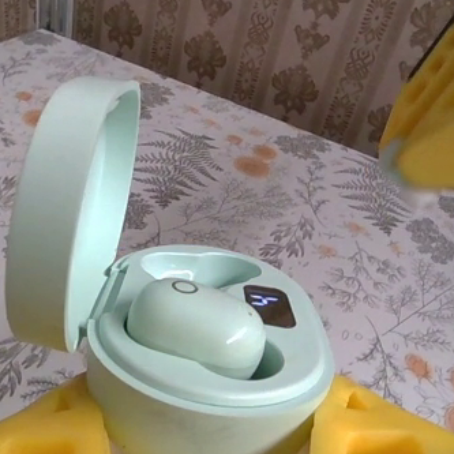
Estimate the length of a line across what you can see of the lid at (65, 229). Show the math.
True size ≈ 3.9 cm
Edge pixels: (44, 345), (94, 77)
Apparent size = √((94 − 44)² + (345 − 77)²) = 273 px
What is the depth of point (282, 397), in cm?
7.2
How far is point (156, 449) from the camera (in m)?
0.072
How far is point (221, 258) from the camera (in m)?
0.118
